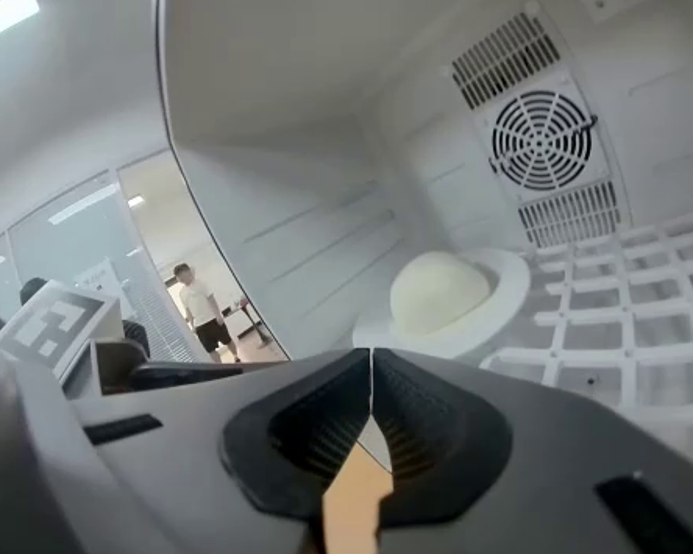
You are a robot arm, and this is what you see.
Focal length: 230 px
Question: Which one is more in the foreground, the spot at (445, 266) or the spot at (341, 425)?
Answer: the spot at (341, 425)

Question: Range to the spot at (531, 138)?
Answer: 13.0 cm

Question: Which one's nearer, the spot at (576, 356) or the spot at (520, 110)?
Answer: the spot at (576, 356)

Question: Can you tell how far the spot at (269, 219) is from the camera?
Answer: 20.1 cm

Question: please estimate depth for the spot at (312, 214)
Answer: 22.2 cm

Question: Tell me how far it is between the spot at (445, 266) and the spot at (520, 110).
Answer: 13.9 cm

